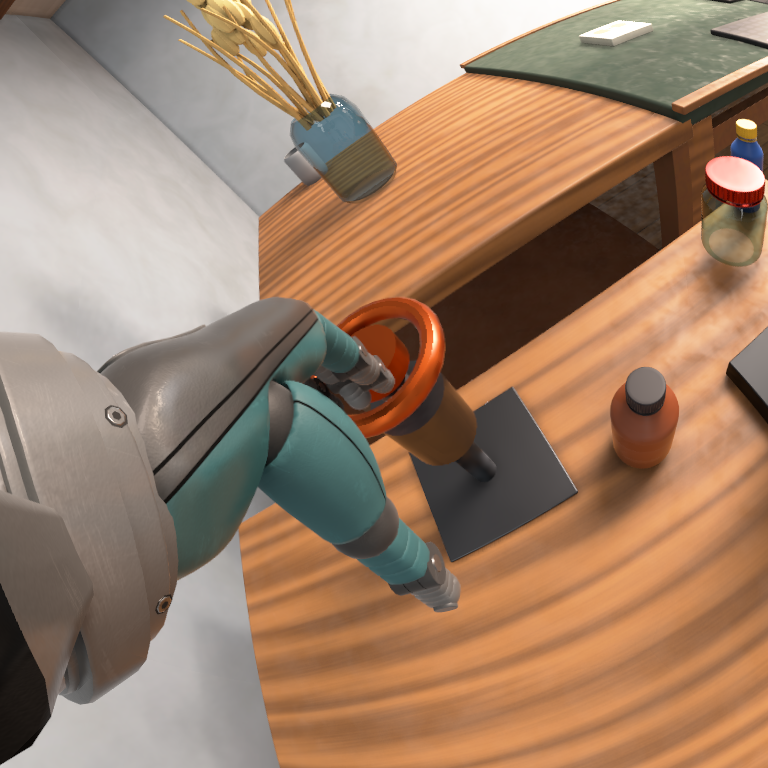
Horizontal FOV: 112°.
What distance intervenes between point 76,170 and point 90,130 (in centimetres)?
51.2

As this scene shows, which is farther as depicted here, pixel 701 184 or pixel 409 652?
pixel 701 184

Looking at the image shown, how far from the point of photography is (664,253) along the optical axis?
0.431m

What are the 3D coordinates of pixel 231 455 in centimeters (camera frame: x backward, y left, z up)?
(-6.6, 2.7, -1.3)

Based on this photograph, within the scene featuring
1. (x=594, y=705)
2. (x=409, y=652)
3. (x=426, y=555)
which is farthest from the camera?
(x=409, y=652)

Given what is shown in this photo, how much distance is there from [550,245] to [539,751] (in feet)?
4.222

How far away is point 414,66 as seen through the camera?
8.325 ft

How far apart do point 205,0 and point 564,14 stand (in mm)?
3782

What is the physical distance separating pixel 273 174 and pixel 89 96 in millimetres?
1721

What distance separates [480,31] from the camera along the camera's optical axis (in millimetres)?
2364

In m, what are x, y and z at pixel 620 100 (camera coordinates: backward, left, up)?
(-0.633, -0.553, 0.663)

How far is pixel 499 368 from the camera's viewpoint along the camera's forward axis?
0.502 meters

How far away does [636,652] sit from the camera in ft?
0.830

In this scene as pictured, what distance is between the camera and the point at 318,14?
2.047 meters

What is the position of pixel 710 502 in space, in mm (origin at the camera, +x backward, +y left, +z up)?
(-280, -321, -117)

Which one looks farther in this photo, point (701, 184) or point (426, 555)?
point (701, 184)

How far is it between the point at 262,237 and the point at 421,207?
0.712 m

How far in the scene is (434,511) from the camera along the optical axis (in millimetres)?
446

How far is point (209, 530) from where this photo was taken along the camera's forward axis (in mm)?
62

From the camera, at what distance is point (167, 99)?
219.2cm

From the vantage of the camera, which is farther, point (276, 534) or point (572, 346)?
point (276, 534)

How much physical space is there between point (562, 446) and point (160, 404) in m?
0.424

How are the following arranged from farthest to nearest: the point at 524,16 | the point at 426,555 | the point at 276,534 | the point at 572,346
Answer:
the point at 524,16 > the point at 276,534 > the point at 572,346 > the point at 426,555
